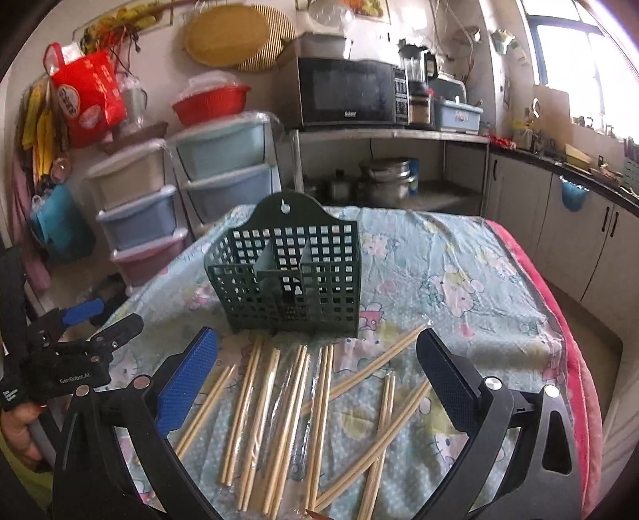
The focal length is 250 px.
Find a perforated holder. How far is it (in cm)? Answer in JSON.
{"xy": [264, 280], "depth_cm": 26.6}
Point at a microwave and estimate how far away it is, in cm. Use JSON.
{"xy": [316, 91], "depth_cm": 66.9}
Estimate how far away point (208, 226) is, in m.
0.79
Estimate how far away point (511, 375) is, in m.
0.20
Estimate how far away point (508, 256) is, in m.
0.40
